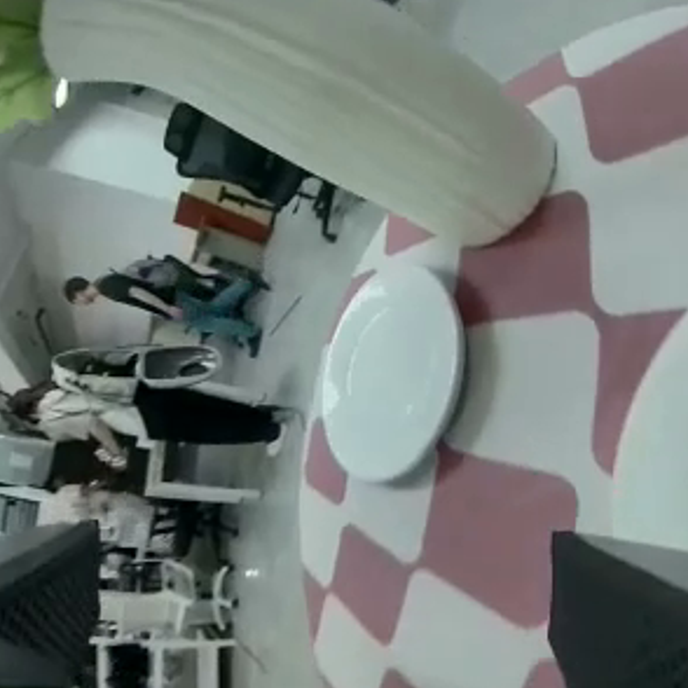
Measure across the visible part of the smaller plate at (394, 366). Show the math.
Real size ≈ 14.3 cm
Edge pixels: (358, 478), (427, 269)
Apparent size = √((427 − 358)² + (478 − 269)²) = 220 px
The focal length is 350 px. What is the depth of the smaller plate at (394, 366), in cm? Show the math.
Distance = focal length × real size ÷ apparent size = 350 × 14.3 ÷ 220 = 22.8 cm
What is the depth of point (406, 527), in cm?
20.0
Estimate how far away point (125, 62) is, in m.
0.107
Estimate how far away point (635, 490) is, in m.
0.095
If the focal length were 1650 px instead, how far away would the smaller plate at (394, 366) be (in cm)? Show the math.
Distance = focal length × real size ÷ apparent size = 1650 × 14.3 ÷ 220 = 107.2 cm
